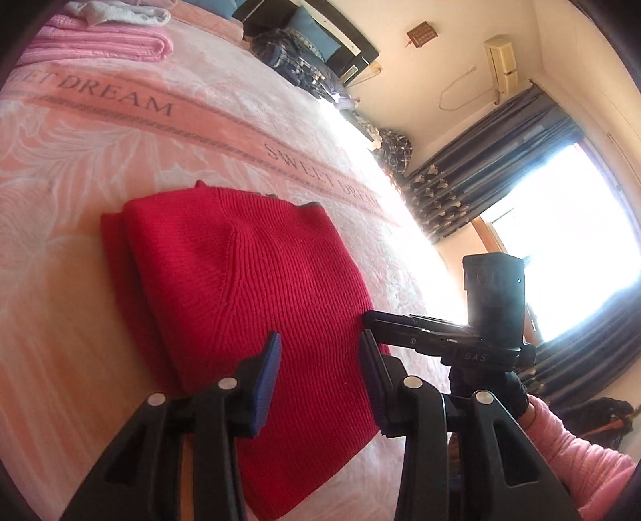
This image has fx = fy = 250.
Along the viewing direction, how far away is the point at (232, 98)? Answer: 38.9 centimetres.
Depth ordering question: the point at (437, 190) in front of the point at (479, 352) relative to the camera? Answer: No.
Locate a red knit sweater and estimate the distance from the camera (cm). Answer: (248, 288), 16.0 centimetres
